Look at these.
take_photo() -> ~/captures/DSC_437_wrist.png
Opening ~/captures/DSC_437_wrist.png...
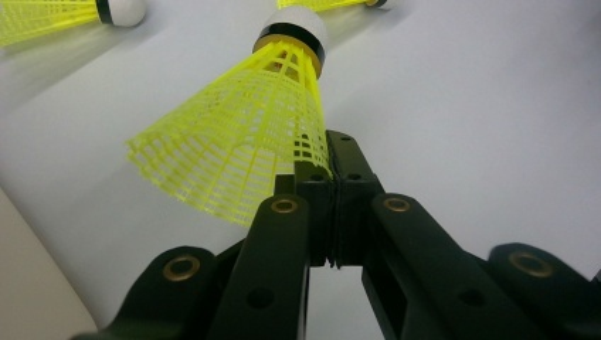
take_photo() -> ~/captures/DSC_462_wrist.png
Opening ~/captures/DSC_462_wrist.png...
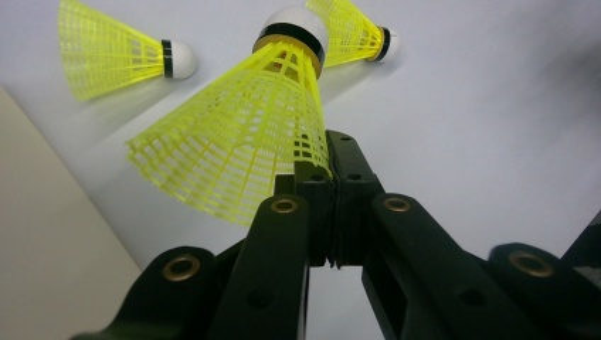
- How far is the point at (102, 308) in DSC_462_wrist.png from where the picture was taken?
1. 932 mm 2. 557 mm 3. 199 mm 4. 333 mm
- 3
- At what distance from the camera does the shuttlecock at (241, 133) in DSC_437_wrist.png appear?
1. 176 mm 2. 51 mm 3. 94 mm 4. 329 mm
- 3
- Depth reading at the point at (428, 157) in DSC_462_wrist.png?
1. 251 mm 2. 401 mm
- 1
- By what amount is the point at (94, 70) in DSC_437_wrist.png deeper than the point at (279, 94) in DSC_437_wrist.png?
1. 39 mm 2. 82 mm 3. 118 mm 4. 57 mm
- 2
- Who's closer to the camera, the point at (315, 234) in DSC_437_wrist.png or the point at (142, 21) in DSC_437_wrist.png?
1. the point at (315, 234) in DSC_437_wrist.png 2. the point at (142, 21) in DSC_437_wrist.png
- 1
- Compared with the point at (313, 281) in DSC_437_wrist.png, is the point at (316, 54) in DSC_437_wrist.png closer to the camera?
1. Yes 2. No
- 1
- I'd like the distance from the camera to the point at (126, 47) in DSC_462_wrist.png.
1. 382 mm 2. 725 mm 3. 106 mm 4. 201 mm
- 4
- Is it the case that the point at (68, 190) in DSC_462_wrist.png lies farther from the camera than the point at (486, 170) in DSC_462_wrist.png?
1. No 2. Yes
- 1
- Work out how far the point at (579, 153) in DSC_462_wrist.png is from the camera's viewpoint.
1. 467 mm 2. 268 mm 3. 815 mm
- 2
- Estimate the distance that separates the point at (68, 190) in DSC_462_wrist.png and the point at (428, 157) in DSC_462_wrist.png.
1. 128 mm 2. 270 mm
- 2
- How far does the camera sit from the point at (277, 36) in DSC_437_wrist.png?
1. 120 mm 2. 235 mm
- 1
